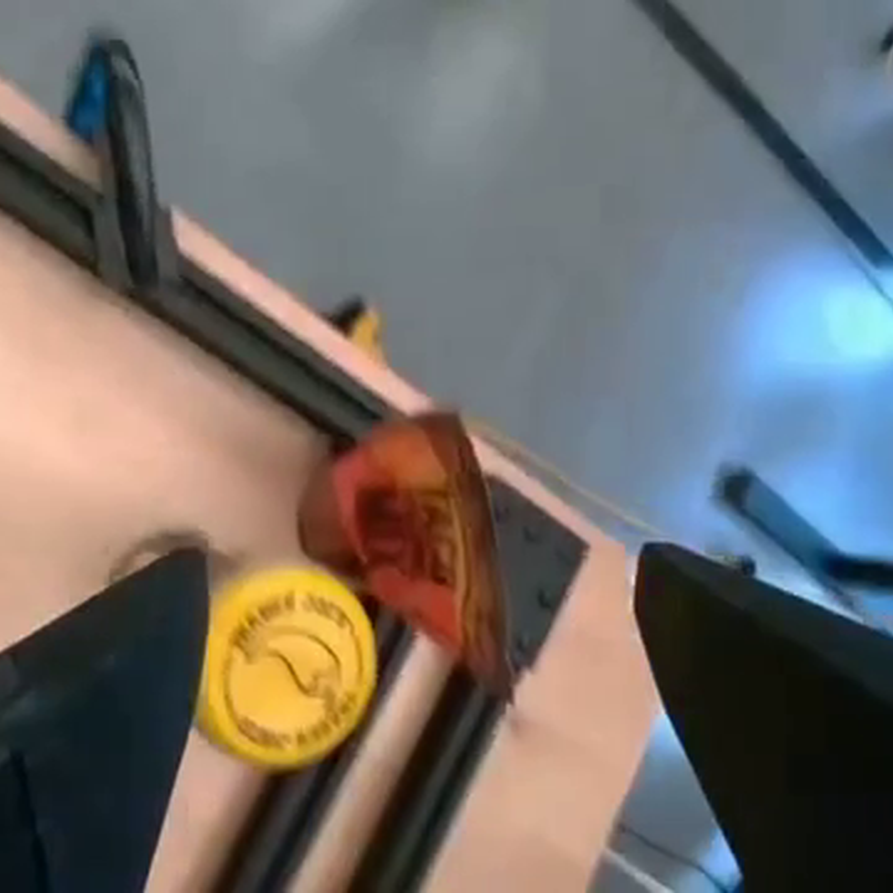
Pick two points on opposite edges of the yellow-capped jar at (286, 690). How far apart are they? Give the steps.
Real size ≈ 5.2 cm
Opposite edges: (275, 770), (305, 566)
Apparent size = √((305 - 275)² + (770 - 566)²) = 206 px
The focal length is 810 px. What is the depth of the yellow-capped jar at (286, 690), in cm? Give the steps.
Depth = focal length · real size / apparent size = 810 · 5.2 / 206 = 20.4 cm
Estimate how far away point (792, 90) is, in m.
1.77
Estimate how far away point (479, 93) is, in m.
1.40
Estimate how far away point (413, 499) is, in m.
0.26
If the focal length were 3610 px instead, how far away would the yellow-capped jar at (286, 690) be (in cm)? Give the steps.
Depth = focal length · real size / apparent size = 3610 · 5.2 / 206 = 91.1 cm
